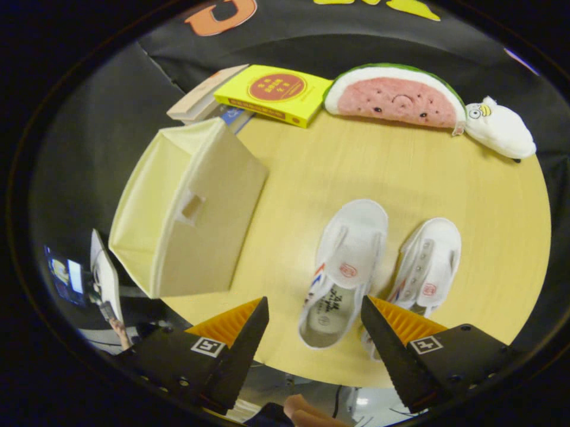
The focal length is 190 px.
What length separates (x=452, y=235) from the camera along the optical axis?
17.6 centimetres

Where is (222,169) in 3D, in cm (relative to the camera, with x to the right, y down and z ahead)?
(-8.5, -6.6, 23.9)

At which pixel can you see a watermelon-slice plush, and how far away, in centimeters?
[397,98], 22.5 centimeters

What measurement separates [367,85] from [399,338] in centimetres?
38.3

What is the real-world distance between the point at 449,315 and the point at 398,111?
0.415 meters

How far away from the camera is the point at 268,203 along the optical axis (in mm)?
334

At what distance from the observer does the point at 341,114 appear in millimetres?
336

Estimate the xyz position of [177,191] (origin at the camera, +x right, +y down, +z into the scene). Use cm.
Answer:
(-12.3, -2.8, 19.0)

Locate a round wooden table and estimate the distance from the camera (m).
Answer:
(468, 196), 0.215 m

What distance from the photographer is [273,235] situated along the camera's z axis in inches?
12.29

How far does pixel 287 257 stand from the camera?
0.958ft

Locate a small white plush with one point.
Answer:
(500,130)

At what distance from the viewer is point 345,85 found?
0.259 meters

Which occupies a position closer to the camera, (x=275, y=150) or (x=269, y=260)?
(x=269, y=260)

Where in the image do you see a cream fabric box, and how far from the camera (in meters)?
(189, 207), 0.207 meters

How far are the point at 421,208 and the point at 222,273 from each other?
34.0cm

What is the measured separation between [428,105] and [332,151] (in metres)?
0.213

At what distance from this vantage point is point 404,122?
0.309 m

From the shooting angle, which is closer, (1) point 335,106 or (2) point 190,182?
(2) point 190,182

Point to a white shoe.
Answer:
(343, 279)

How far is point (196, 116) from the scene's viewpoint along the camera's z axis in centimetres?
40.0

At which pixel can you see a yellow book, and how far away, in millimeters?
(275, 93), 349 millimeters
